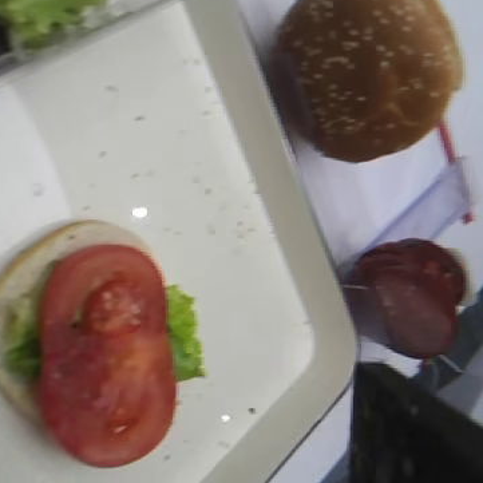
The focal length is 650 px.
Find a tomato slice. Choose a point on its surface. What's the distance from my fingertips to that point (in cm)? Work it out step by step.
Where the fingertips would meet: at (168, 410), depth: about 12.1 cm
Tomato slice: at (106, 380), depth: about 25.8 cm
Forward = object depth - fingertip depth = 25.8 - 12.1 = 13.7 cm
Right of the fingertips: about -2.3 cm
Down from the fingertips: about 2.0 cm
Total distance = sqrt(forward^2 + right^2 + down^2) = sqrt(13.7^2 + (-2.3)^2 + 2.0^2) = 14.0 cm
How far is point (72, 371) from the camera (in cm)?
25.0
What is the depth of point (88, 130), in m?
0.284
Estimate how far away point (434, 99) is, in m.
0.296
